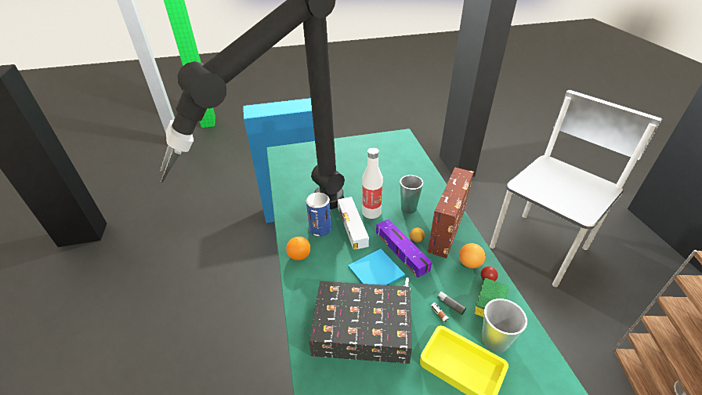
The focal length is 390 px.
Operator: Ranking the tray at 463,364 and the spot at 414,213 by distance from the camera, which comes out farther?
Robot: the spot at 414,213
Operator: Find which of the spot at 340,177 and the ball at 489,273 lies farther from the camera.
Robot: the spot at 340,177
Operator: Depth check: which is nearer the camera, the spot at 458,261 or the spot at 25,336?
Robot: the spot at 458,261
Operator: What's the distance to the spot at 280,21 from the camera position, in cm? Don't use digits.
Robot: eighty-three centimetres
